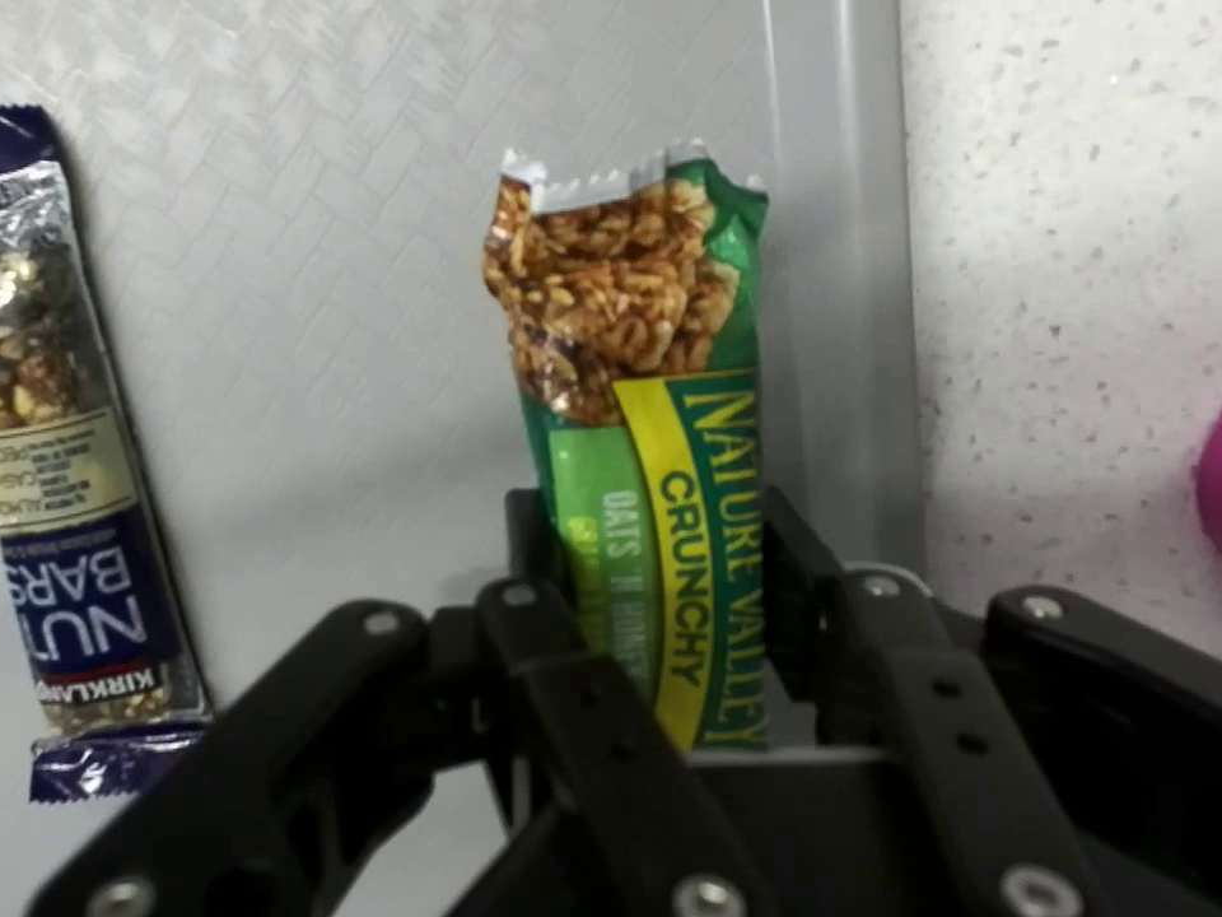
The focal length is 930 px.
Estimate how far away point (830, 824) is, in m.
0.085
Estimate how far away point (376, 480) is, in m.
0.221
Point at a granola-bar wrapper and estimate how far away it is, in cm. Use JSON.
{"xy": [624, 246], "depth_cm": 13.9}
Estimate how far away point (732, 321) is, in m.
0.140
